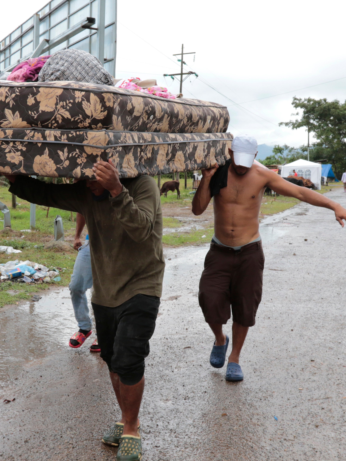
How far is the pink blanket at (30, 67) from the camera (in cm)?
281.8
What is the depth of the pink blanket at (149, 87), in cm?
295.1
